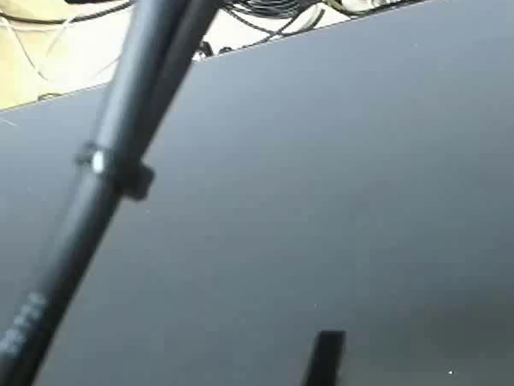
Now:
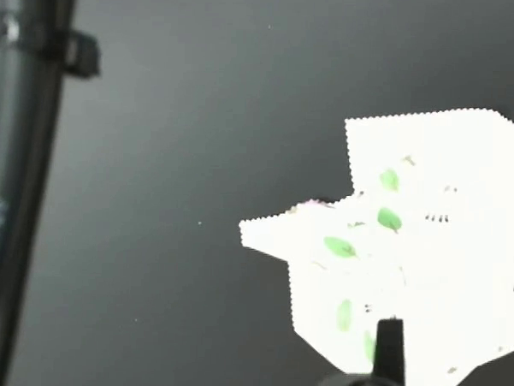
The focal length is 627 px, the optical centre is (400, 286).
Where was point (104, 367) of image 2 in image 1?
[223, 356]
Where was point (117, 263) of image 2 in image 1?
[259, 306]
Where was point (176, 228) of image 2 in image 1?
[300, 303]
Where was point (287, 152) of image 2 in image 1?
[378, 292]
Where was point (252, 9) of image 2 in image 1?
[393, 219]
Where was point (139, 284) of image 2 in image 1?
[266, 322]
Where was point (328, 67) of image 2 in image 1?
[419, 261]
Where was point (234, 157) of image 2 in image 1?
[349, 282]
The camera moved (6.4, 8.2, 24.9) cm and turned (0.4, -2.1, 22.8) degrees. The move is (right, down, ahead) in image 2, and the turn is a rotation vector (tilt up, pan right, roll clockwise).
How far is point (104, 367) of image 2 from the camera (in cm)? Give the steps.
Match in image 1: (223, 356)
Lens distortion: small
Corrected for the turn = (223, 356) rotated by (-0.4, 2.1, -22.8) degrees = (288, 418)
Parallax in x = 288 - 104 = 184 px
Pixels from centre = 288 - 400 = -112 px
Depth = (focal length * move right - pixels from centre * move ahead) / parallax = (627 * 6.4 - (-112) * 24.9) / 184 = (4012.8 - (-2788.8)) / 184 = 6801.6 / 184 = 37.0 cm
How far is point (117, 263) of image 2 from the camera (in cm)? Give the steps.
Match in image 1: (259, 306)
Lens distortion: small
Corrected for the turn = (259, 306) rotated by (-0.4, 2.1, -22.8) degrees = (302, 358)
Parallax in x = 302 - 117 = 185 px
Pixels from centre = 302 - 400 = -98 px
Depth = (focal length * move right - pixels from centre * move ahead) / parallax = (627 * 6.4 - (-98) * 24.9) / 185 = (4012.8 - (-2440.2)) / 185 = 6453 / 185 = 34.9 cm
